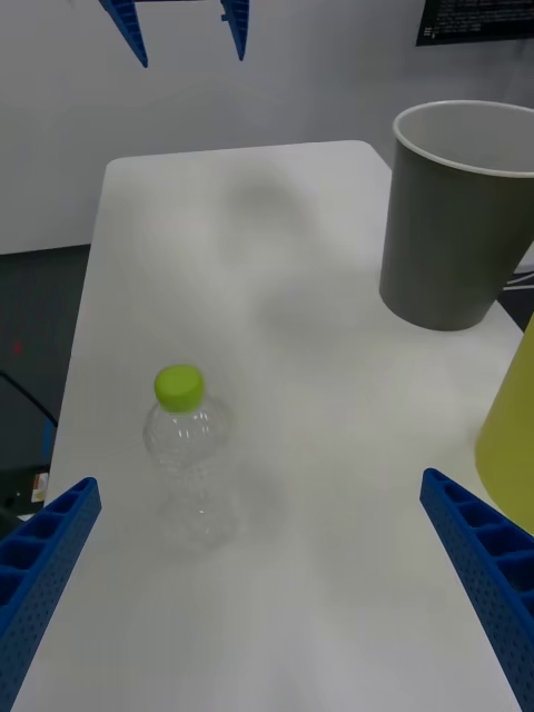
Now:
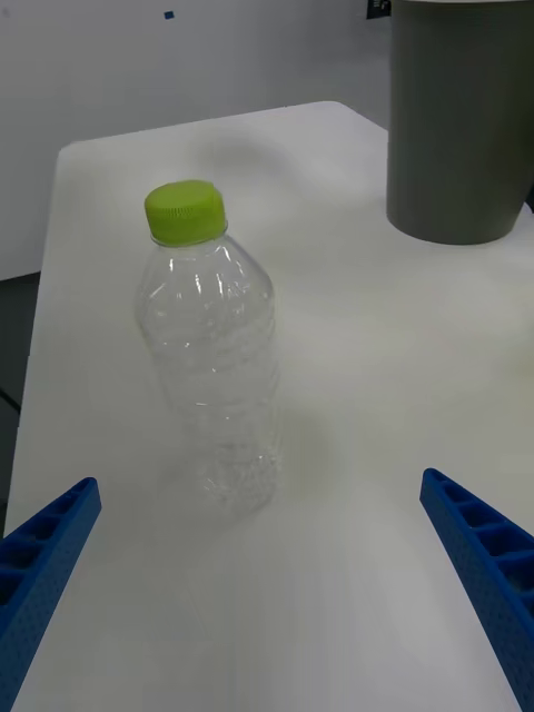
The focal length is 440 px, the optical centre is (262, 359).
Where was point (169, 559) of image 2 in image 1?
[150, 574]
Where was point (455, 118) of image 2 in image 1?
[434, 239]
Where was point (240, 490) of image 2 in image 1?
[209, 529]
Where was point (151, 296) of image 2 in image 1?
[153, 430]
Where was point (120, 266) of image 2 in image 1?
[145, 308]
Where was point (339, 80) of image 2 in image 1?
[385, 96]
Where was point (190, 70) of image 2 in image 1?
[240, 73]
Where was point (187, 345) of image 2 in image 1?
[173, 461]
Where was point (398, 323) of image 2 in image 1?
[361, 401]
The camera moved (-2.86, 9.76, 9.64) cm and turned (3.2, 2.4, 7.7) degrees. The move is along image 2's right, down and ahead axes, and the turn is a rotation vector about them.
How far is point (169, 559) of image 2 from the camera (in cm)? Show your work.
Same point in image 1: (150, 574)
Lens distortion: small
Without the rotation = (150, 574) rotated by (-3.2, -2.4, -7.7) degrees = (159, 623)
Parallax in y = 623 - 559 = 64 px
Pixels from centre = 623 - 359 = 264 px
Depth = (focal length · move down - pixels from centre · move ahead) / parallax = (440 · 9.76 - 264 · 9.64) / 64 = (4294.4 - 2544.96) / 64 = 1749.44 / 64 = 27.3 cm
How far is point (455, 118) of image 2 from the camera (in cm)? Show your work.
Same point in image 1: (434, 239)
Lens distortion: small
Without the rotation = (434, 239) rotated by (-3.2, -2.4, -7.7) degrees = (395, 247)
Parallax in y = 247 - 118 = 129 px
Pixels from centre = 247 - 359 = -112 px
Depth = (focal length · move down - pixels from centre · move ahead) / parallax = (440 · 9.76 - (-112) · 9.64) / 129 = (4294.4 - (-1079.68)) / 129 = 5374.08 / 129 = 41.7 cm
